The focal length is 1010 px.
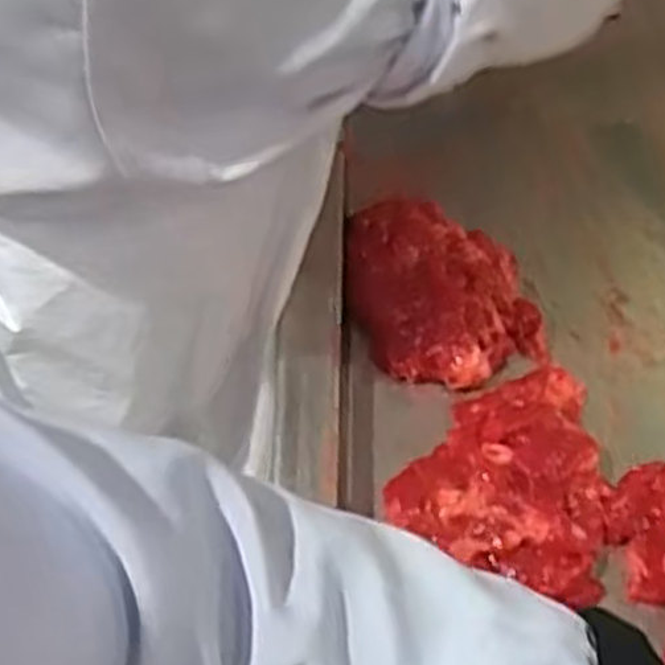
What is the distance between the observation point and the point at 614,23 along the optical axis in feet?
2.85

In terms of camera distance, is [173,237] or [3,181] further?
[173,237]

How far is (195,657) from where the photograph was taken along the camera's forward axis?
12.33 inches

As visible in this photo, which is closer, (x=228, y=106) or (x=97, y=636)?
(x=97, y=636)

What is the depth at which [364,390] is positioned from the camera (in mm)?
686

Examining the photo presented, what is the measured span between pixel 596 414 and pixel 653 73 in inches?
13.85

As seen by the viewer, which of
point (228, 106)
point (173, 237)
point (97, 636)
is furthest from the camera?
point (173, 237)

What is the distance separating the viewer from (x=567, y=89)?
2.769ft

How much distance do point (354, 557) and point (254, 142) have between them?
0.23m

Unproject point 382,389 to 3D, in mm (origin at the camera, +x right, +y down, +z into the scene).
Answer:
(35, 38, 684)

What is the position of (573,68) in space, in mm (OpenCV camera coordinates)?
(210, -231, 851)

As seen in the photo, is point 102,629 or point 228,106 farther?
point 228,106

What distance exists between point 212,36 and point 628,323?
39.7 cm

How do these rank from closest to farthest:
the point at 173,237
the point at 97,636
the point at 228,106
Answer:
the point at 97,636
the point at 228,106
the point at 173,237

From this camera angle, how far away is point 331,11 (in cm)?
44.2

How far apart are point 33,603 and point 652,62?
75.4 cm

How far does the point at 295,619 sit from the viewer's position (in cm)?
33.2

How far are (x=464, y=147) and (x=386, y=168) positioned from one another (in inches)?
3.02

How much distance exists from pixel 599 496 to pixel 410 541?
0.28m

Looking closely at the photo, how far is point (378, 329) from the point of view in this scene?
27.15 inches

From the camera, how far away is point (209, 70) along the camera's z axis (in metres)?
0.46

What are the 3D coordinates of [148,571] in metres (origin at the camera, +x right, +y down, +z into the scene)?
(-0.051, 0.068, 0.302)

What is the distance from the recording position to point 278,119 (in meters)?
0.49
